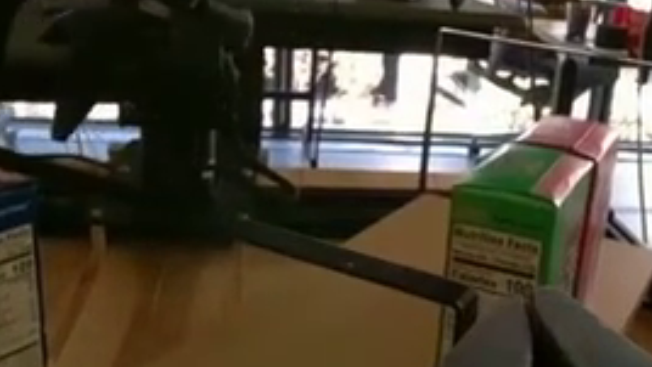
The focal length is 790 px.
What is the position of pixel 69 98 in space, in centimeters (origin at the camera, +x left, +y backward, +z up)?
(12.7, -42.5, 4.3)

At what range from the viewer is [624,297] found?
0.482 metres

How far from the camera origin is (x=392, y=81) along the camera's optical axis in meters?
3.370

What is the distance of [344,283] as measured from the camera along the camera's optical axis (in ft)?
1.611

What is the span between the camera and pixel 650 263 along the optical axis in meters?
0.534

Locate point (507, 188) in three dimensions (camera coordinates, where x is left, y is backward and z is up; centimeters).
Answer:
(-7.0, -29.9, -0.2)

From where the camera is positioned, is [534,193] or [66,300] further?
[66,300]

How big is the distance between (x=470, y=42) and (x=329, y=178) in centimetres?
37.2

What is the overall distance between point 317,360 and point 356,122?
304.6 cm

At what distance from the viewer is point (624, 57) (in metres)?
2.212

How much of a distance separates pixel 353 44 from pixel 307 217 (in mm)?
398

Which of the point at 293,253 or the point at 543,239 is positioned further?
the point at 543,239

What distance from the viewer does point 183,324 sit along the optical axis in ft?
1.737

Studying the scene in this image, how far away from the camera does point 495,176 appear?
31.2cm

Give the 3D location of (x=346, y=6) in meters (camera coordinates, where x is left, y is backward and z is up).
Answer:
(-0.030, -0.993, 0.221)

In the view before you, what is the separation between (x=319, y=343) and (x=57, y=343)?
0.579 feet

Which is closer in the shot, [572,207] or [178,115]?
[572,207]

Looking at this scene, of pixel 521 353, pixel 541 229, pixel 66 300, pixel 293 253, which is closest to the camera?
pixel 521 353

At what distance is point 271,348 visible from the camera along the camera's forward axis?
1.368 ft

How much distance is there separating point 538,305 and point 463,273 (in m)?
0.220

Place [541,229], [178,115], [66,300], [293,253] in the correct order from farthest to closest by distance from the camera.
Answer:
[178,115] > [66,300] > [541,229] > [293,253]

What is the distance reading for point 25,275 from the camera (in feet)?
1.387

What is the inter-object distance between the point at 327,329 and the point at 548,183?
178 mm
